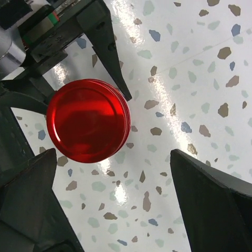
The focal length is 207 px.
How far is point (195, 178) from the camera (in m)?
0.103
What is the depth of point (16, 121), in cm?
30.8
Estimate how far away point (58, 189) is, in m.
0.315
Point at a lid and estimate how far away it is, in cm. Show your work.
Pixel: (88, 121)
Edge pixels: (80, 80), (97, 162)
Apparent size = sqrt((97 - 80)^2 + (162 - 80)^2) = 84 px
Actual size ≈ 6.1 cm
Distance from the camera = focal length * actual size / apparent size = 207 * 6.1 / 84 = 15.0 cm
